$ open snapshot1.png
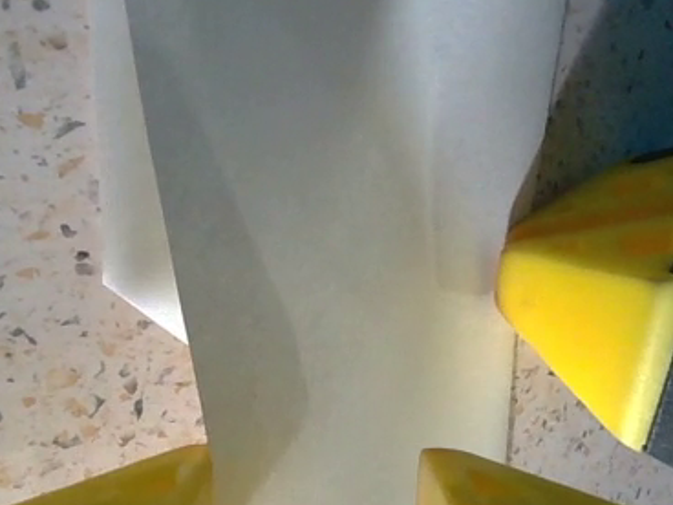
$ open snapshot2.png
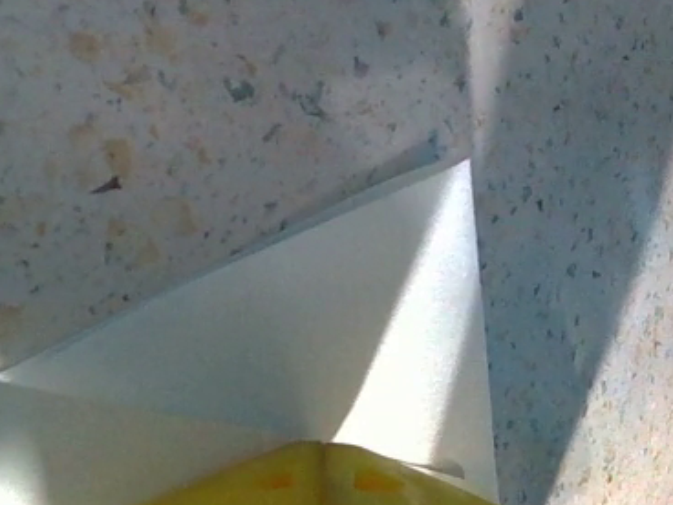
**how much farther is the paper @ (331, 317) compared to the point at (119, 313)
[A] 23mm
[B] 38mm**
A

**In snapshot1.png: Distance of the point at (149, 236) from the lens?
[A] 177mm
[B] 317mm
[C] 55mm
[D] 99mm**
D

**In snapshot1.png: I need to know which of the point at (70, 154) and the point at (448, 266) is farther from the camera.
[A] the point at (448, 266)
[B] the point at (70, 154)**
A

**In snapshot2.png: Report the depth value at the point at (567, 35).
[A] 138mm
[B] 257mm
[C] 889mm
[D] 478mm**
A

